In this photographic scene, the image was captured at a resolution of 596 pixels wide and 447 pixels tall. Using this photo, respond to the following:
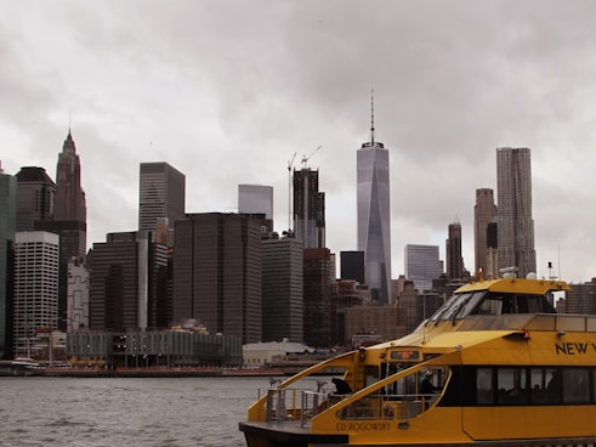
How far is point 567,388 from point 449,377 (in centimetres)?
263

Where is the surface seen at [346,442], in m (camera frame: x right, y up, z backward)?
(0.84, -3.82, -15.71)

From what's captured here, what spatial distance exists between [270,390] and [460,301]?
4535 millimetres

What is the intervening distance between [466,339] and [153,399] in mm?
59598

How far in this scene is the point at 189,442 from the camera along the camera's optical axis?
96.0 feet

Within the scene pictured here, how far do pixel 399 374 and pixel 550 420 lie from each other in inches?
133

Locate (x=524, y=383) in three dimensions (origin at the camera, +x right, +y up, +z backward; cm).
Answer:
(431, -304, -1686)

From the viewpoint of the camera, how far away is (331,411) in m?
15.8

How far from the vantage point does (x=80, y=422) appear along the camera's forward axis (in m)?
42.4

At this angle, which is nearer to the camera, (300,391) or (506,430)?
(506,430)

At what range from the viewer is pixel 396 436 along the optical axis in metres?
15.9

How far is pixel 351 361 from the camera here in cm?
1928

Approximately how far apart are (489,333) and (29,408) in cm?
4487

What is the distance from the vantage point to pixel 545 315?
18092mm

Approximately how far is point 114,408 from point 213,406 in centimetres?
604

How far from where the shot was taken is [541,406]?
1691 cm

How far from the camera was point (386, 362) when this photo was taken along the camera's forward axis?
18.1m

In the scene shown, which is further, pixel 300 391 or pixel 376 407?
pixel 300 391

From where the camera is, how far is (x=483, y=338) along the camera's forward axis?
56.1 feet

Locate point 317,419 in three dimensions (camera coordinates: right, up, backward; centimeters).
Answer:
(34, -342, -1577)
